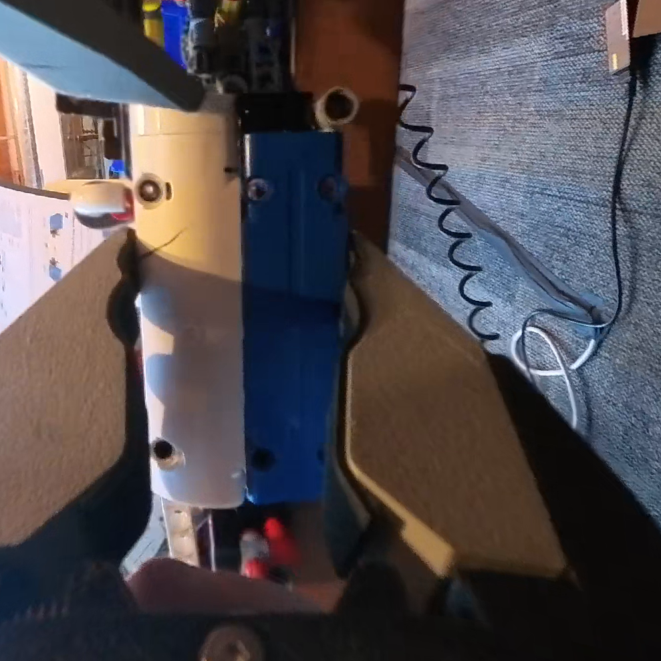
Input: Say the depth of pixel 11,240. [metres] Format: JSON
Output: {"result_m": 0.789}
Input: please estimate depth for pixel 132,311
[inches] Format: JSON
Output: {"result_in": 4.3}
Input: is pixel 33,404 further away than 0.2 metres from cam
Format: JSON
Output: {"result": false}
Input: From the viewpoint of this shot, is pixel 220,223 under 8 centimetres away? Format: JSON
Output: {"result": false}
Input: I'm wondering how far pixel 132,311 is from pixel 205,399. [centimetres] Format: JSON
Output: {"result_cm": 3.0}
